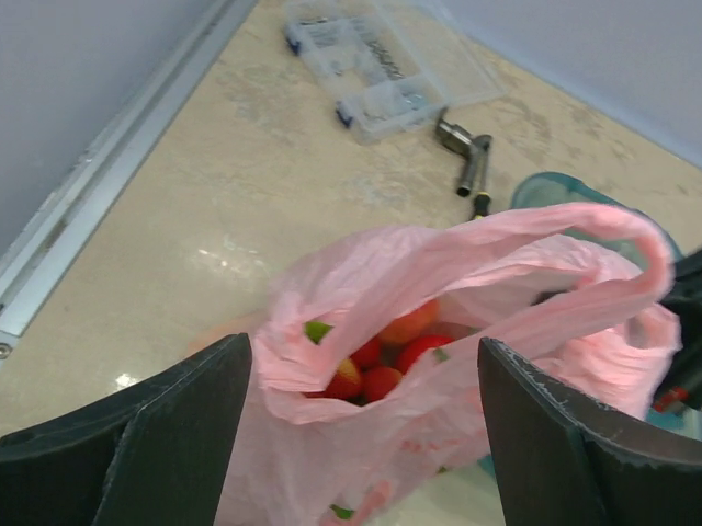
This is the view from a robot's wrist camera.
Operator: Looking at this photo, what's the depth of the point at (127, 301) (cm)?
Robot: 42.2
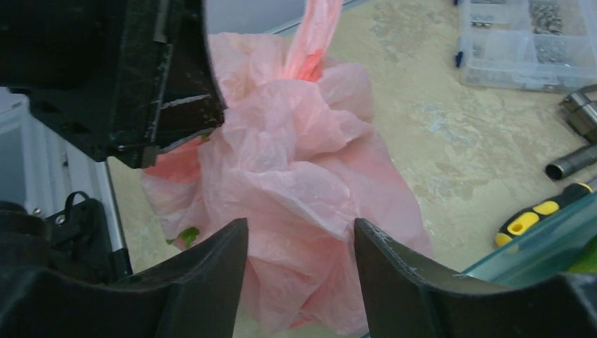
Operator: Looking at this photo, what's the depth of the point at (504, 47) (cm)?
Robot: 33.2
